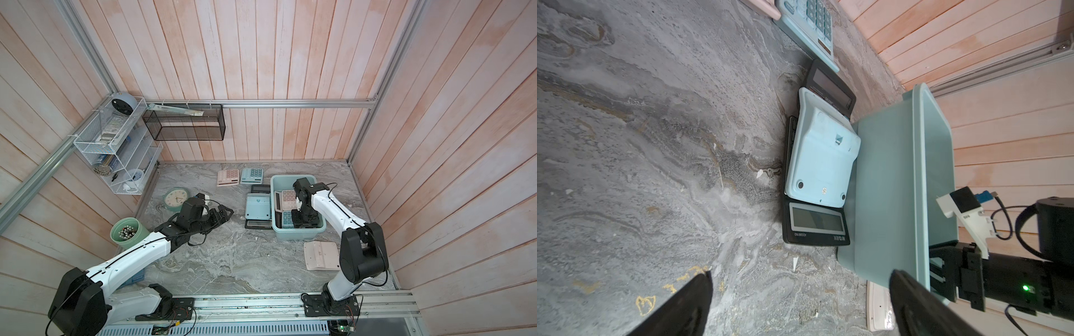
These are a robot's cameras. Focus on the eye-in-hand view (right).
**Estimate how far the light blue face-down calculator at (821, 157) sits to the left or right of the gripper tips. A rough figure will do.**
right: 3 cm

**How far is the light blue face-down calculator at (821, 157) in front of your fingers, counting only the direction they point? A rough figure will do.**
roughly 17 cm

